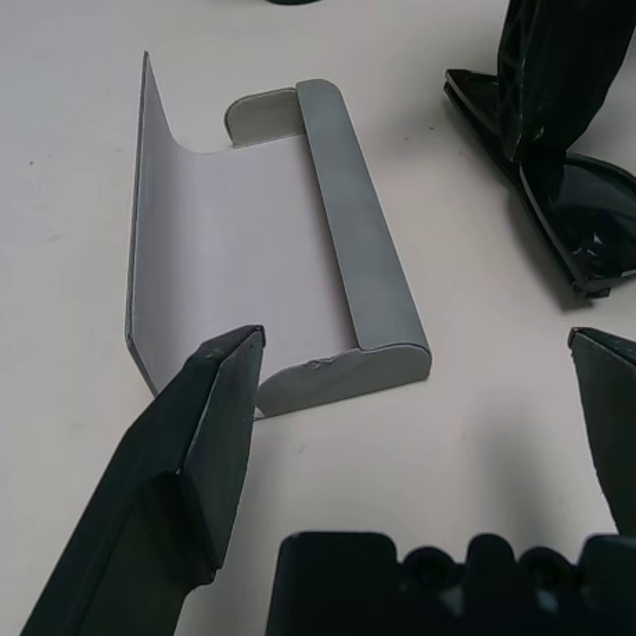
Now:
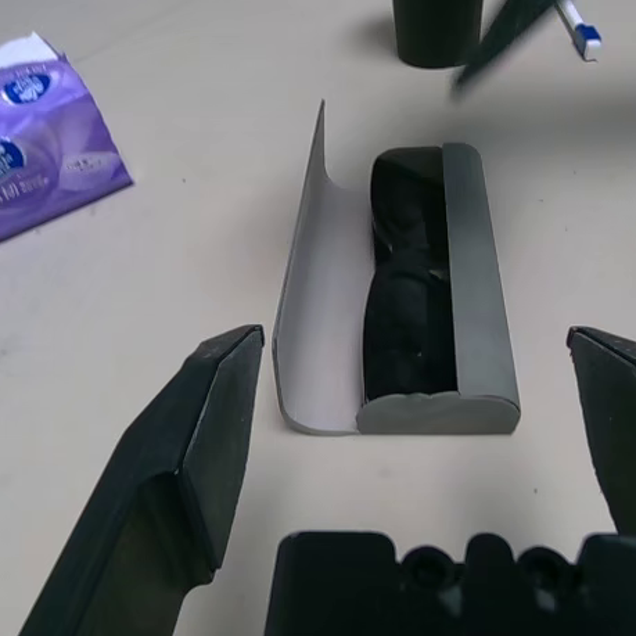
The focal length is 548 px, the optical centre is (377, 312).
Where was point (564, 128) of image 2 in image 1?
[425, 51]
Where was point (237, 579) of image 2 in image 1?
hidden
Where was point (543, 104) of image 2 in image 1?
[400, 30]
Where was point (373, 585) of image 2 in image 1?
on the gripper
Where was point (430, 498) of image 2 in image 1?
[351, 468]
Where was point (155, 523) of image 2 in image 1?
on the gripper
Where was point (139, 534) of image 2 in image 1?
on the gripper
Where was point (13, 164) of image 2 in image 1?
out of view
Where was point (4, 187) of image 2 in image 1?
out of view
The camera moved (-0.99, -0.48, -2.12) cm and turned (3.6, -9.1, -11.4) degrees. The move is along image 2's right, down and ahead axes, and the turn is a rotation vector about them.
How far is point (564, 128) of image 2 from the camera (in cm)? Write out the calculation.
Match in image 1: (425, 51)
Lens distortion: small
With the camera's turn undone = (425, 51) rotated by (-3.6, 9.1, 11.4) degrees = (560, 107)
Shift in y = 107 - 128 = -21 px
Pixels from centre = 107 - 312 = -205 px
Depth = (focal length × move down - pixels from centre × move ahead) / shift = (548 × (-0.48) - (-205) × (-2.12)) / (-21) = (-263.04 - 434.6) / (-21) = -697.64 / (-21) = 33.2 cm
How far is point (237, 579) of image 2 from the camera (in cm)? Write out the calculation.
Match in image 1: hidden, so can't triangulate
Estimated depth ≈ 17.1 cm
